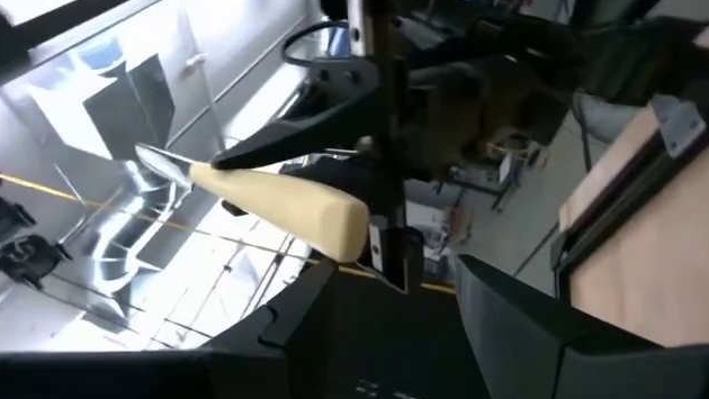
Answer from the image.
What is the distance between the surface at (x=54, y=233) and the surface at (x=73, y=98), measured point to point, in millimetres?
around 869 mm

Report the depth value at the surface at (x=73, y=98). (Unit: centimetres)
around 199.1 cm

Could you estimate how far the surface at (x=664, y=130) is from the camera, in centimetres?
around 48.4 cm

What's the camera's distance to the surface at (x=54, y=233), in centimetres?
around 225.5 cm

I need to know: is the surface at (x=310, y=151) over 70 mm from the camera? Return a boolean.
true

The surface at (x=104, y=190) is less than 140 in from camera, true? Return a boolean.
true

